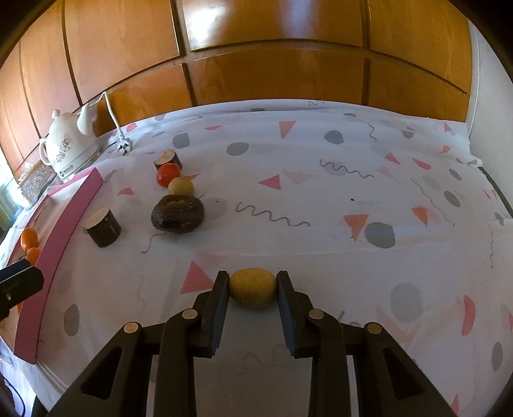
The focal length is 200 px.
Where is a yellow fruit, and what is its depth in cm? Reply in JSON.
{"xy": [253, 288], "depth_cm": 10.6}
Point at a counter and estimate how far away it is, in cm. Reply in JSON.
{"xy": [321, 199], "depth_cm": 17.8}
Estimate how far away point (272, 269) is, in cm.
13.4
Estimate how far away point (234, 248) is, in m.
0.15
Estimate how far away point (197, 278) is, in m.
0.13
